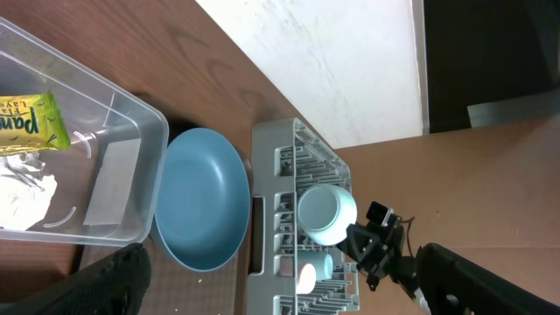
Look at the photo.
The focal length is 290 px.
**Question:** The green-yellow wrapper left of the gripper? Yes or no?
**Answer:** Yes.

**Question:** Looking down the gripper's axis, how far ahead of the tips is the green-yellow wrapper?
**Answer:** Around 5.8 inches.

